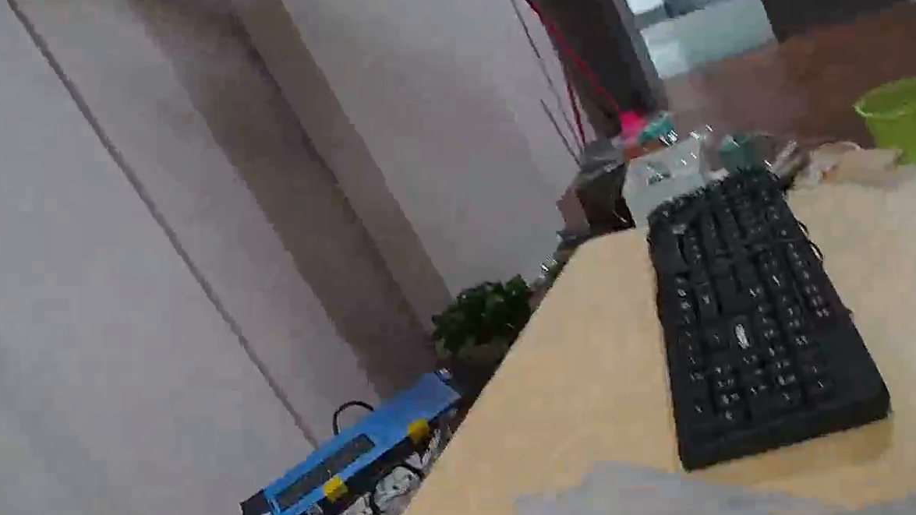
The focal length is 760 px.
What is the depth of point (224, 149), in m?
2.18
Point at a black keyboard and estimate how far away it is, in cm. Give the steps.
Location: (767, 359)
Edge pixels: (663, 335), (833, 289)
Size in pixels = sqrt((833 - 663)**2 + (335 - 289)**2) = 176 px
Actual size ~ 12.9 cm
Distance = focal length * actual size / size in pixels = 760 * 12.9 / 176 = 55.7 cm
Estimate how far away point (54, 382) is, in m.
1.57
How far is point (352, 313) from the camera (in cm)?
246.0
